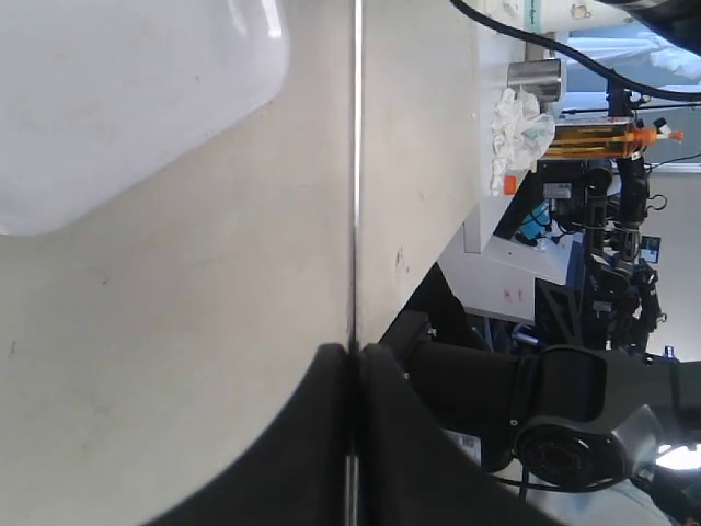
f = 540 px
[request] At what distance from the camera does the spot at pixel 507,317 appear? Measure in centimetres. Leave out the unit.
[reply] 161.2
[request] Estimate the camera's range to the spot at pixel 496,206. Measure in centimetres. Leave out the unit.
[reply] 89.0
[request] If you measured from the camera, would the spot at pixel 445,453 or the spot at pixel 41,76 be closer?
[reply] spot at pixel 445,453
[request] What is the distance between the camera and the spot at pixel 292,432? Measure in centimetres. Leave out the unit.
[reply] 8.0
